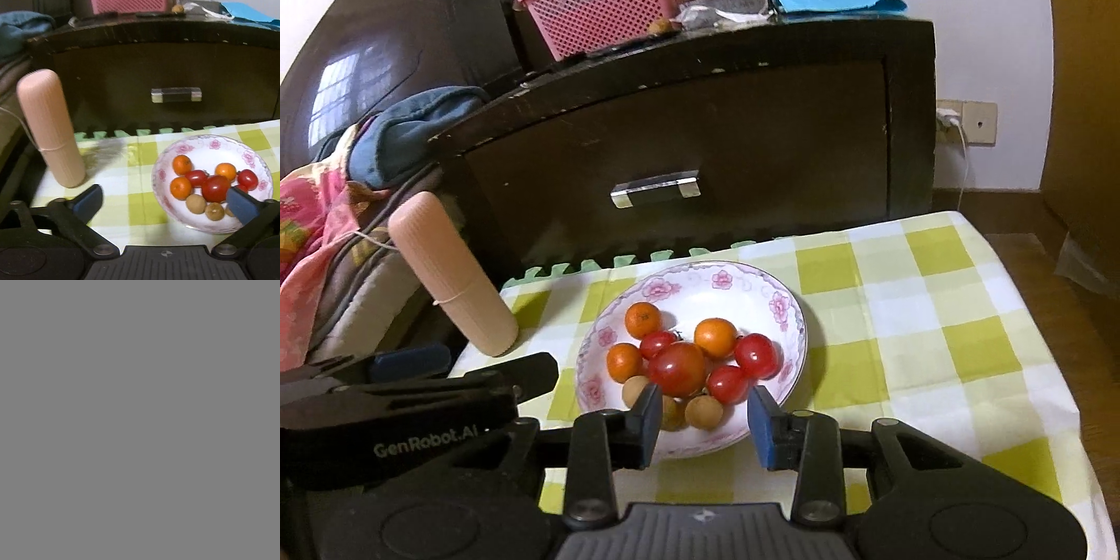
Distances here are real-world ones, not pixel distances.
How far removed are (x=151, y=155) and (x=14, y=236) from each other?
0.31m

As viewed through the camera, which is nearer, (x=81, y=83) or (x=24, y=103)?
(x=24, y=103)

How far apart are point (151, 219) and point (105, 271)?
0.778 feet

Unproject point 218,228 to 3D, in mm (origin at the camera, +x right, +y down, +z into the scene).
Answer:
(95, 111, 227)

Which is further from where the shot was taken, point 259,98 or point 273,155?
point 259,98

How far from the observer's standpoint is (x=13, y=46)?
0.31 metres

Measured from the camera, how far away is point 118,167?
0.35 meters

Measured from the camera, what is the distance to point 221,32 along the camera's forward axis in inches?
11.44

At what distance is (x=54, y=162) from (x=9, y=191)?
10.2cm

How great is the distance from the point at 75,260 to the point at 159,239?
0.725 ft

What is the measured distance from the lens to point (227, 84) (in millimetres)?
352

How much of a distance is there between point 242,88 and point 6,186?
17.71 inches

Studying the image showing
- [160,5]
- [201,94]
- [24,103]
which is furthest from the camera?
[160,5]

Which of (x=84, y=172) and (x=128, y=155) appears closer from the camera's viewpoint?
(x=84, y=172)

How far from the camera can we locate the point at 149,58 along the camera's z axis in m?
0.33

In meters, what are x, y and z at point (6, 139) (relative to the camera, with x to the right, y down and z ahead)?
(-0.226, -0.002, 0.296)

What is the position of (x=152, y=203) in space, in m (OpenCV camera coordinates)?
(0.017, 0.094, 0.295)

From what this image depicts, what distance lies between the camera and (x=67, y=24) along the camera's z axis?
483 millimetres

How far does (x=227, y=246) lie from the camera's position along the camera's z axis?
0.06 m

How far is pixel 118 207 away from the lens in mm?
294

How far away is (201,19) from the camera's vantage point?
1.004 ft

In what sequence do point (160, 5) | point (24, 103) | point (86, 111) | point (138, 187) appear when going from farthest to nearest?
1. point (160, 5)
2. point (86, 111)
3. point (138, 187)
4. point (24, 103)

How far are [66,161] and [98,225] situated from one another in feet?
0.34
